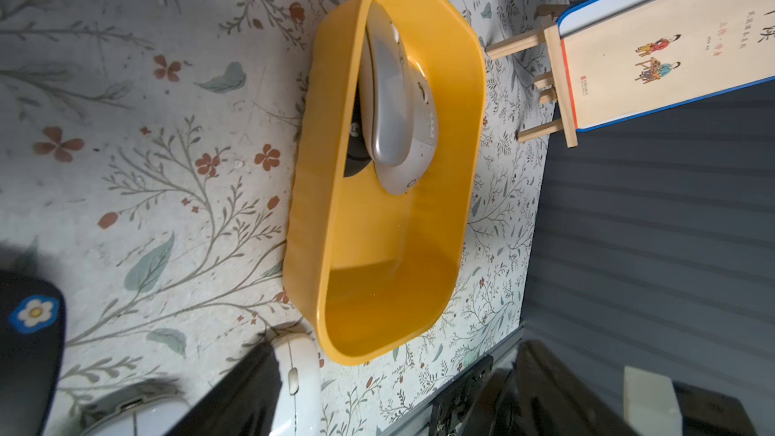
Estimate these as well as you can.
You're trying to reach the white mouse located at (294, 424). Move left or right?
Pretty sure it's left.
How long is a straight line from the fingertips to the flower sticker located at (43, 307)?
That's about 0.143 meters.
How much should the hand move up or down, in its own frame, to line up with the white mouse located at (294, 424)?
Move the gripper 0.139 meters down.
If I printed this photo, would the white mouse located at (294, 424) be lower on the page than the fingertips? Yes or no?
Yes.
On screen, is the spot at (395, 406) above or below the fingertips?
The spot at (395, 406) appears below the fingertips in the picture.
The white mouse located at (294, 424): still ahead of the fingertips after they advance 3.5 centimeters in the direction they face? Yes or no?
Yes.
